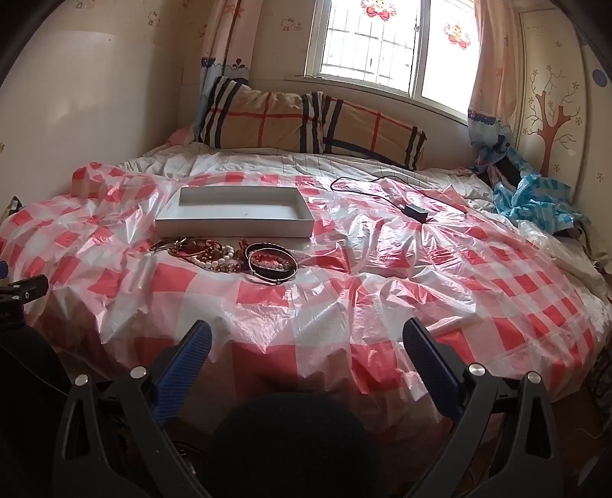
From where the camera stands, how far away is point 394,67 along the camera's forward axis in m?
1.103

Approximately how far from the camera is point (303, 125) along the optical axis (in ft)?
3.312

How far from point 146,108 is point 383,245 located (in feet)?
4.143

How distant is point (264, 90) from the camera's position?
3.467 feet

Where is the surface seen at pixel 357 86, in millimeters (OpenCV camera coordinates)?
(278, -953, 1047)

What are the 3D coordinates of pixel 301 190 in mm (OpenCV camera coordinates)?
(-15, -186, 648)

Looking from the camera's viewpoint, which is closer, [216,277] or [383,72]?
[216,277]

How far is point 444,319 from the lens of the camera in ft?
0.824

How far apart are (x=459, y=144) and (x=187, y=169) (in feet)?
5.029

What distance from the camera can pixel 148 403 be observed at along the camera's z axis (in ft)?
0.168

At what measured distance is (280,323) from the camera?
0.720ft

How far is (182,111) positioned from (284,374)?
1558 millimetres

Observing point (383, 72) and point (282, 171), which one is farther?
point (383, 72)

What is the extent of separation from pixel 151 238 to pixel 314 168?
28.61 inches

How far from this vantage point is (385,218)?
1.667 ft

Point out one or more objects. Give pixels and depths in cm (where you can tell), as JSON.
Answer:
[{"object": "white box", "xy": [233, 226], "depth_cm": 38.7}, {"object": "window", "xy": [382, 41]}]

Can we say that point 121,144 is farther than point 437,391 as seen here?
Yes

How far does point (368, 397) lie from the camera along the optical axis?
184mm
